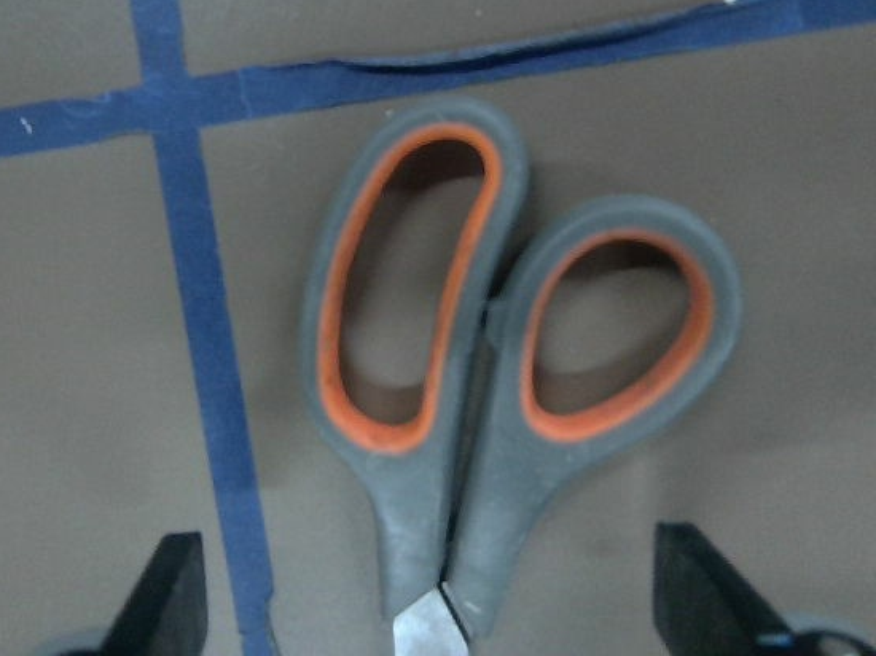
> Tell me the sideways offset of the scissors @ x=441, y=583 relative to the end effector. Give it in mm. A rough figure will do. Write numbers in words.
right three millimetres
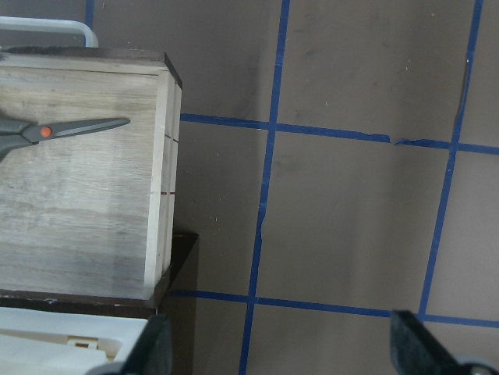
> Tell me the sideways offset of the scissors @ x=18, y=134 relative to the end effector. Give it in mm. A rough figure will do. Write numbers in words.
left two hundred forty-six millimetres
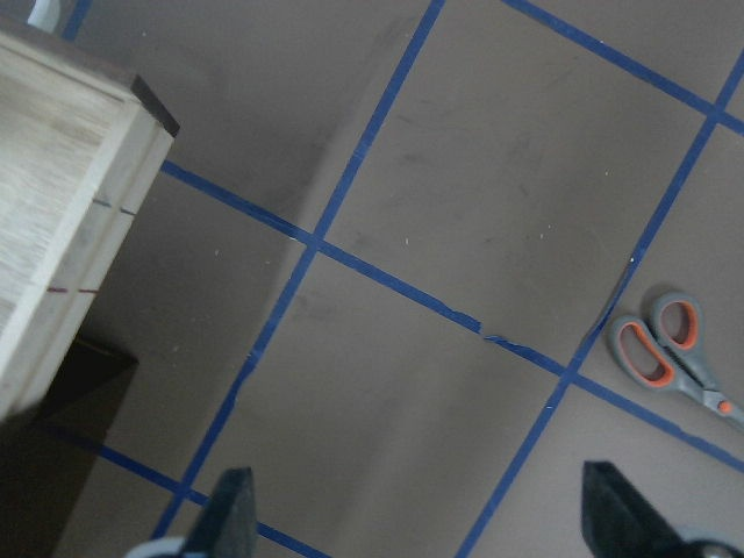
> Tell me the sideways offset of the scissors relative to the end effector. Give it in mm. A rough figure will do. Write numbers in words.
right two hundred thirty-six millimetres
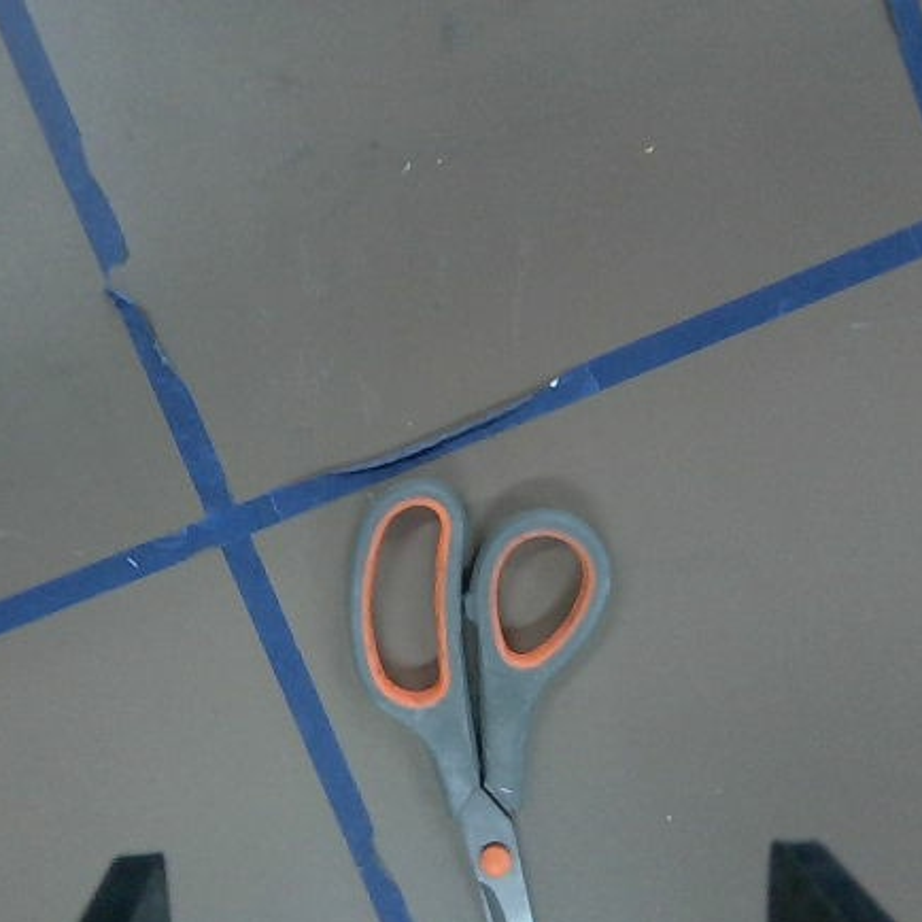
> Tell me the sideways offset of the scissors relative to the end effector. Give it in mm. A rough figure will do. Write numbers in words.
right thirteen millimetres
